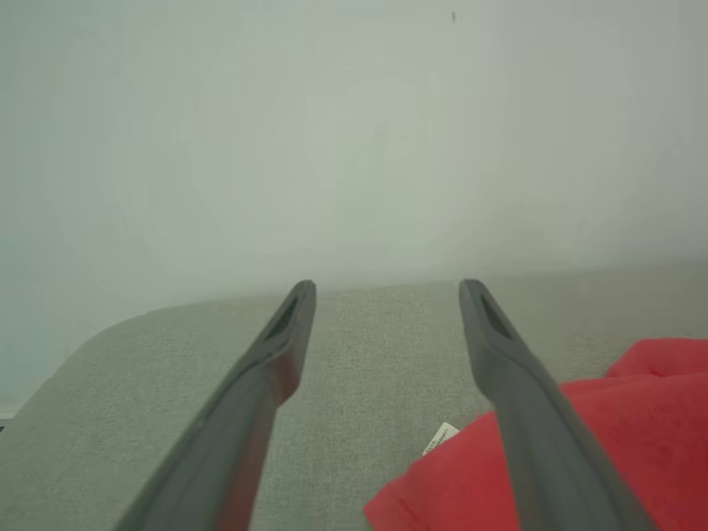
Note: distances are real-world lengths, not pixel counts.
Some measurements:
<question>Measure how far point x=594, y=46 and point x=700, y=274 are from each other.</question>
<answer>28.6 centimetres.</answer>
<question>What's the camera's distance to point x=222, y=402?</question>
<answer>7.1 centimetres.</answer>
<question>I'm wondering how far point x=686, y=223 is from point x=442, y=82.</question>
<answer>41.4 centimetres.</answer>
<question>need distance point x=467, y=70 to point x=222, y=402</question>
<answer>44.6 centimetres.</answer>
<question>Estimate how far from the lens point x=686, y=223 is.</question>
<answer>47.0 centimetres.</answer>
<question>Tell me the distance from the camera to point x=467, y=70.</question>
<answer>40.4 centimetres.</answer>
